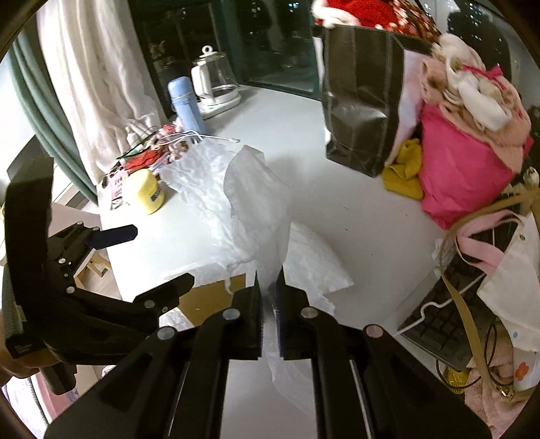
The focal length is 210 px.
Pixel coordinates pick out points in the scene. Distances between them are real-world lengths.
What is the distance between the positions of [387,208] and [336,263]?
0.589 feet

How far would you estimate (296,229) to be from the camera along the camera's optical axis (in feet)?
0.961

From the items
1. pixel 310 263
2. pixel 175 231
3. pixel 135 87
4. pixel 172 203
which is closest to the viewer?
pixel 310 263

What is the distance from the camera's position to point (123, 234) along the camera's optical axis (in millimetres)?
182

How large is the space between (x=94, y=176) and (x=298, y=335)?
2.637 feet

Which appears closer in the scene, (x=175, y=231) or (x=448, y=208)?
(x=448, y=208)

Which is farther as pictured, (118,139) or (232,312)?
(118,139)

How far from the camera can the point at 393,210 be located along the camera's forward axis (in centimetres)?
34.9

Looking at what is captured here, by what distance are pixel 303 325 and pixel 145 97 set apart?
0.822 m

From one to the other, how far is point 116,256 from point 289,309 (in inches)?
17.13

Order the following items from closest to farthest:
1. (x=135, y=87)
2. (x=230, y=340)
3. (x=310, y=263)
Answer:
(x=230, y=340) → (x=310, y=263) → (x=135, y=87)

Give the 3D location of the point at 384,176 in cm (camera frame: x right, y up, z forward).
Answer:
(24.4, 9.3, 39.3)

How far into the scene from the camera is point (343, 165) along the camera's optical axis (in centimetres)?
43.2

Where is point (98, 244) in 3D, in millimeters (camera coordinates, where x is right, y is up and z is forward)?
(-170, -24, 155)

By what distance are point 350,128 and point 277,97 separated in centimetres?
47.7

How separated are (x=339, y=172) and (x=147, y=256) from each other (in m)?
0.427

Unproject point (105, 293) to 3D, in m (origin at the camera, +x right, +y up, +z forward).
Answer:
(-1.007, -0.448, 0.926)

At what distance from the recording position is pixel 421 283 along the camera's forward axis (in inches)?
10.14

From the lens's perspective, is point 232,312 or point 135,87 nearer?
point 232,312

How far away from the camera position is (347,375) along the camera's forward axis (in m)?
0.046

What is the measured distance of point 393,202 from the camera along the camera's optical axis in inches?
14.16

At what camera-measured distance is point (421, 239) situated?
30.4cm

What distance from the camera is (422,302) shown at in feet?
0.724
